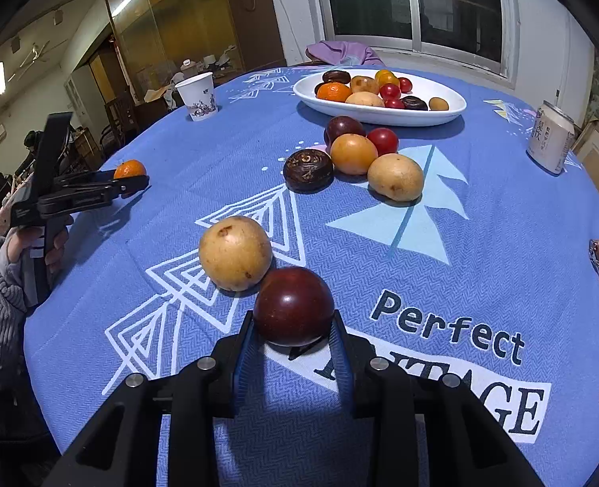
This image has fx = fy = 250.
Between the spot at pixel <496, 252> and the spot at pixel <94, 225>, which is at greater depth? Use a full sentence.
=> Of the pair the spot at pixel <496, 252> and the spot at pixel <94, 225>, the one farther out is the spot at pixel <94, 225>.
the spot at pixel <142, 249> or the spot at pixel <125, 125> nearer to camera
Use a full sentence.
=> Comparing the spot at pixel <142, 249> with the spot at pixel <125, 125>, the nearer to the camera is the spot at pixel <142, 249>.
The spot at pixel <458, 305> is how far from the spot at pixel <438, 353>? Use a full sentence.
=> Measured in 3D, the distance from the spot at pixel <438, 353> to the spot at pixel <458, 305> is 0.034 metres.
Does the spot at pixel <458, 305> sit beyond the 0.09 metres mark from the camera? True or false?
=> true
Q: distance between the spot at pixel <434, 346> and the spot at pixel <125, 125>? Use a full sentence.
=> The 3D distance between the spot at pixel <434, 346> and the spot at pixel <125, 125> comes to 2.191 metres.
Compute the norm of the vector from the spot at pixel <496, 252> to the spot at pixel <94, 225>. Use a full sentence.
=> The distance of the spot at pixel <496, 252> from the spot at pixel <94, 225> is about 0.414 metres.
